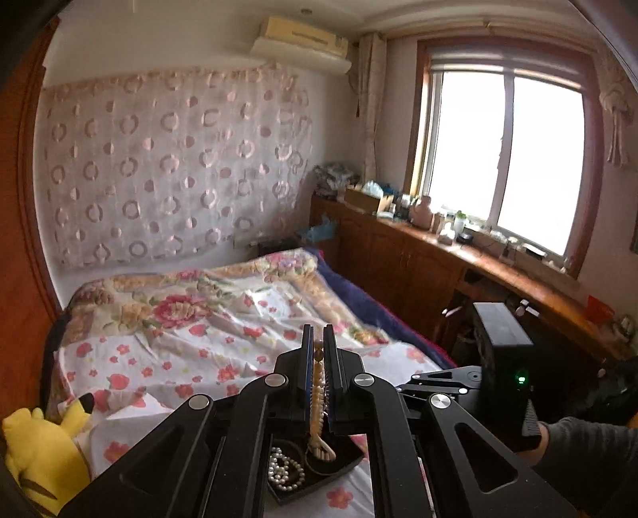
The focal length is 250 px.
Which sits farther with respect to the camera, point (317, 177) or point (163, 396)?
point (317, 177)

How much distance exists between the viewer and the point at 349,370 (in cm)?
8.6

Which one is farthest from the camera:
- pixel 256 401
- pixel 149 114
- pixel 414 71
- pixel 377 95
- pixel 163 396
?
pixel 377 95

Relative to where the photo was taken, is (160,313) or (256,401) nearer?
(256,401)

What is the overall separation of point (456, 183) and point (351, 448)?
1949 mm

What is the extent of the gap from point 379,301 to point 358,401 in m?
1.77

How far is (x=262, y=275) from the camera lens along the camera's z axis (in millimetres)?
1273

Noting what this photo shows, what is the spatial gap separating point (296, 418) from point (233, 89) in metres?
2.06

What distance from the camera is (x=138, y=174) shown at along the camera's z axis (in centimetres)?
131.4

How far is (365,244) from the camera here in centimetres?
181.4

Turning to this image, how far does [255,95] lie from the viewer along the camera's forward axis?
151.7 cm

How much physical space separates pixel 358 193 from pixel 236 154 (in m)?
1.01

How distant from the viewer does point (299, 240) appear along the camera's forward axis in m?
2.08

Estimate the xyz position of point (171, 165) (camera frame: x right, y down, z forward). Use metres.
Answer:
(-1.080, -0.771, 1.441)

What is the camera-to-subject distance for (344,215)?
76.68 inches

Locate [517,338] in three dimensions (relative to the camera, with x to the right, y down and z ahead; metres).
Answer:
(0.112, 0.038, 0.100)

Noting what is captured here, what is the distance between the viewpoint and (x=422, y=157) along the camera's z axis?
5.782ft

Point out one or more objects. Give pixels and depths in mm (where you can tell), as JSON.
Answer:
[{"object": "dark heart-shaped tray", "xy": [287, 496]}, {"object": "cream bead necklace", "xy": [318, 399]}, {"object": "bed", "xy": [199, 343], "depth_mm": 770}, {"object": "sleeve", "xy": [590, 450]}, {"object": "white pearl strand", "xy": [285, 470]}, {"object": "yellow plush toy", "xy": [40, 458]}]
